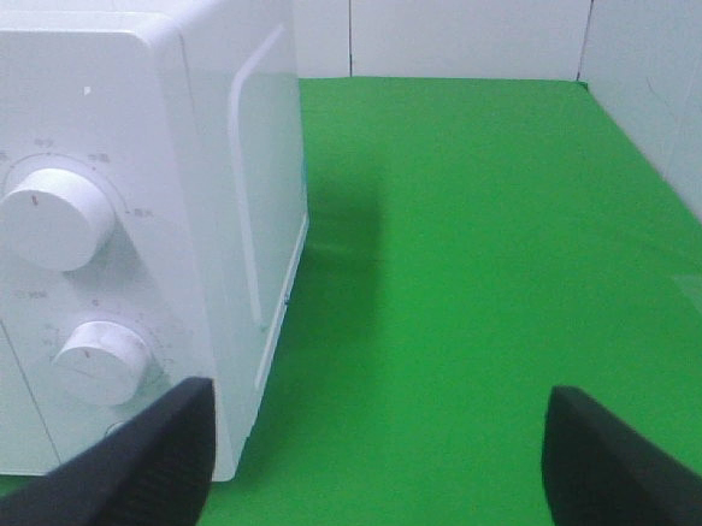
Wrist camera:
Before approaching the microwave at pixel <145, 181>, the arm must first move nine centimetres to the left and two centimetres up.
In the pointing direction, the distance still to close between the jaws and the microwave at pixel <145, 181> is thirteen centimetres.
